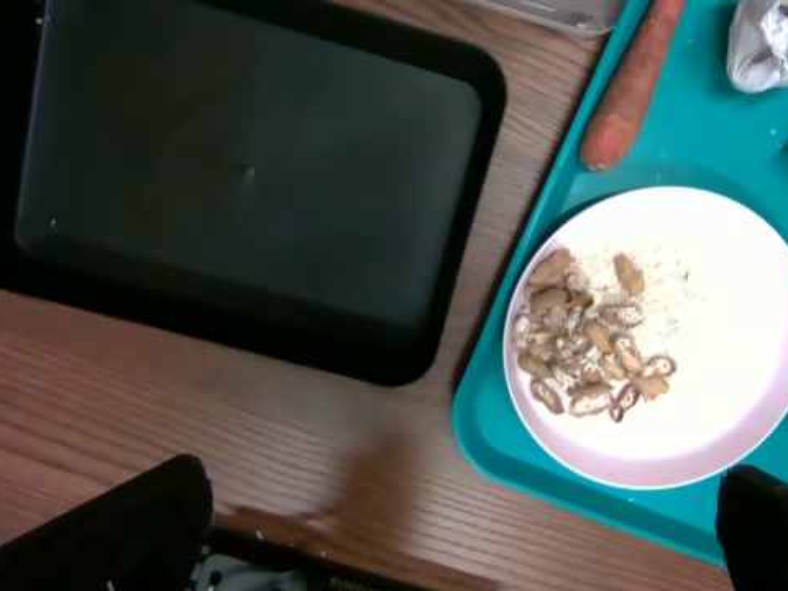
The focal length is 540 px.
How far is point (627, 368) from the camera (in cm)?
32.8
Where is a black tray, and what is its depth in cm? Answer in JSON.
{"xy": [219, 153], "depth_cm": 30.5}
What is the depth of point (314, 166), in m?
0.309
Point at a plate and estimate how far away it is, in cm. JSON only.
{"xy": [724, 301], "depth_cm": 32.7}
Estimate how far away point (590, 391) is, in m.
0.329
